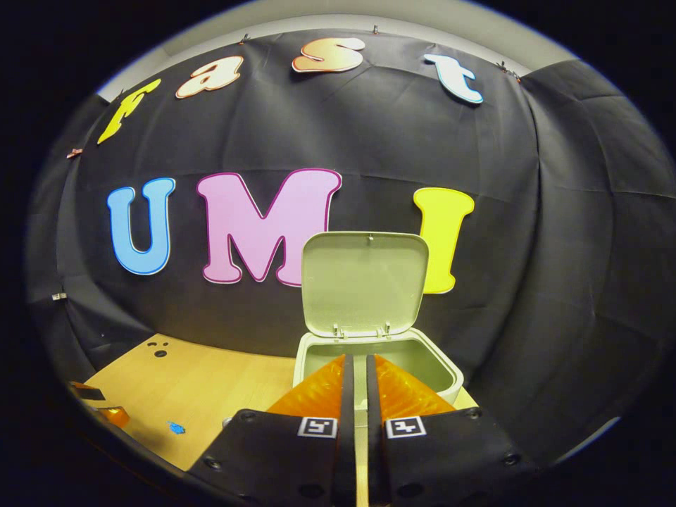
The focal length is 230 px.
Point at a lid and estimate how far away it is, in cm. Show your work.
Pixel: (362, 266)
Endpoints: (302, 283), (423, 286)
Apparent size = sqrt((423 - 302)^2 + (286 - 283)^2) = 121 px
Real size: about 19.3 cm
Distance from the camera = focal length * real size / apparent size = 230 * 19.3 / 121 = 36.7 cm
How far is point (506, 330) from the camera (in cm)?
62.5
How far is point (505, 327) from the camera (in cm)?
63.1
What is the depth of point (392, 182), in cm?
48.0
